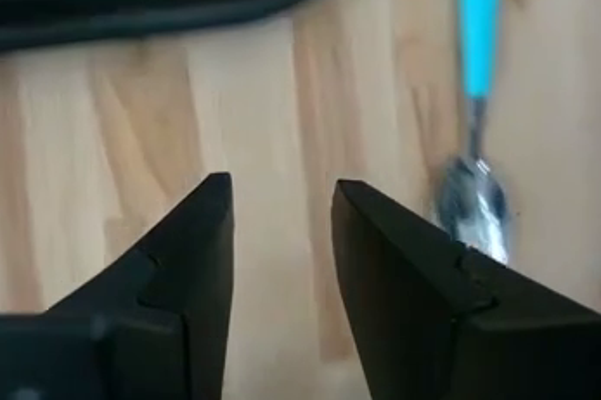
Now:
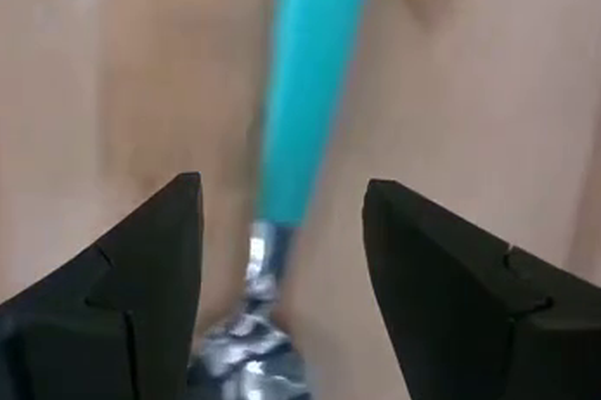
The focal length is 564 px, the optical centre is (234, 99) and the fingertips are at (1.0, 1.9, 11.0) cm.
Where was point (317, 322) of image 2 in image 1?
[505, 167]
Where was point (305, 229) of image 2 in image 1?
[491, 96]
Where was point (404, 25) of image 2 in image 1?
[513, 8]
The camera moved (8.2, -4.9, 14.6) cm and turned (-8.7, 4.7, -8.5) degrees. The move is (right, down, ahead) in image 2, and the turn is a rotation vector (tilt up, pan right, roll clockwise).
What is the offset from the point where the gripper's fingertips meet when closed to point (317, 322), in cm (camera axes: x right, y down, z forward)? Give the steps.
Same point in image 1: (505, 167)
Lens distortion: small
Without the rotation = (505, 167) rotated by (8.7, -4.7, 8.5) degrees = (441, 115)
Disparity in y = 115 - 322 = -207 px
Pixels from centre = 115 - 99 = 16 px
Depth = (focal length * move down - pixels from centre * move ahead) / disparity = (564 * (-4.9) - 16 * 14.6) / (-207) = (-2763.6 - 233.6) / (-207) = -2997.2 / (-207) = 14.5 cm
Right of the camera = (x - centre x) * depth / focal length = (317 - 234) * 14.5 / 564 = 2.1 cm
Down from the camera = (y - centre y) * depth / focal length = (322 - 99) * 14.5 / 564 = 5.7 cm
Offset = (right, down, depth) - fingertips = (2.1, 5.7, 14.5) - (1.0, 1.9, 11.0) = (1.1, 3.8, 3.5) cm
If I closed now, would that point be between the fingertips? no
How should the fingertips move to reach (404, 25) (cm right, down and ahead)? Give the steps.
Same point in image 1: (513, 8)
Lens distortion: small
Without the rotation = (513, 8) rotated by (8.7, -4.7, 8.5) degrees = (482, -38)
Disparity in x = 482 - 404 = 78 px
Pixels from centre = 482 - 234 = 248 px
Depth = (focal length * move right - pixels from centre * move ahead) / disparity = (564 * 8.2 - 248 * 14.6) / 78 = (4624.8 - 3620.8) / 78 = 1004 / 78 = 12.9 cm
Right of the camera = (x - centre x) * depth / focal length = (404 - 234) * 12.9 / 564 = 3.9 cm
Down from the camera = (y - centre y) * depth / focal length = (25 - 99) * 12.9 / 564 = -1.7 cm
Offset = (right, down, depth) - fingertips = (3.9, -1.7, 12.9) - (1.0, 1.9, 11.0) = (2.9, -3.6, 1.9) cm
If I closed now, would that point be between the fingertips? no
